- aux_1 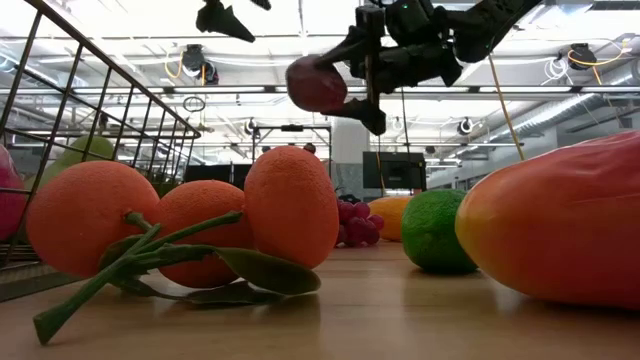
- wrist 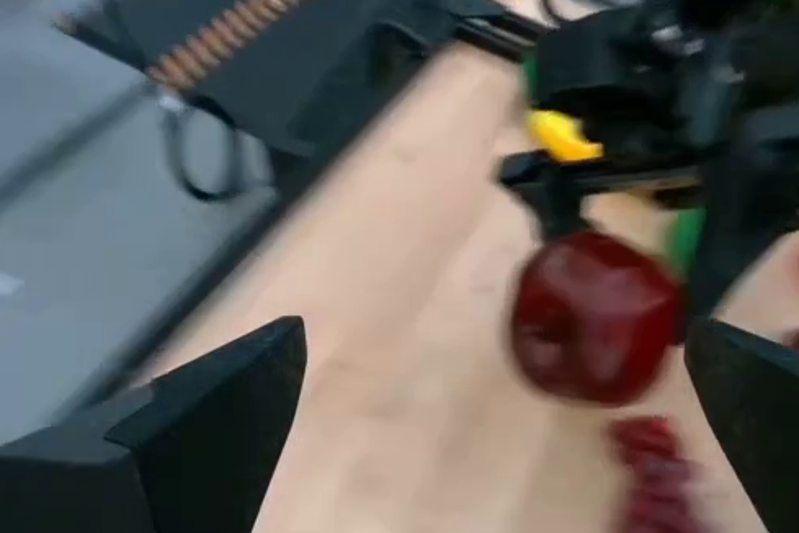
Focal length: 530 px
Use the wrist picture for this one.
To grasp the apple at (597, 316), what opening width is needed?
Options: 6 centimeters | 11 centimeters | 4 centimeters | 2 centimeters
6 centimeters
